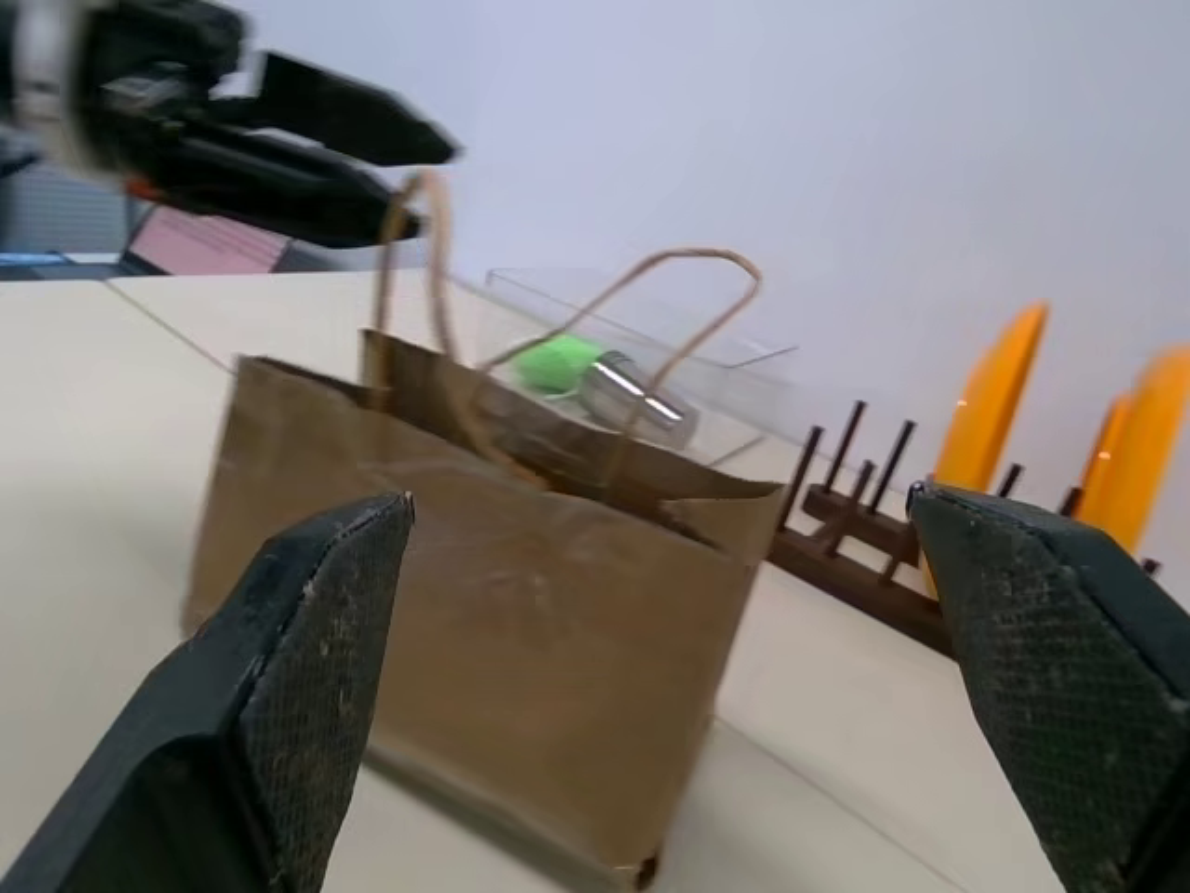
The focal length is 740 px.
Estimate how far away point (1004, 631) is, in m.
0.08
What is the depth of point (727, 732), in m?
0.34
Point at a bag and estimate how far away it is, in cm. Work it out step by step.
Location: (581, 568)
Edge pixels: (247, 359), (717, 684)
Size in the image = sqrt((717 - 247)**2 + (684 - 359)**2) = 571 px
Actual size ~ 18.5 cm
Distance = focal length * actual size / size in the image = 740 * 18.5 / 571 = 24.0 cm
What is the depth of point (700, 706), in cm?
21.8
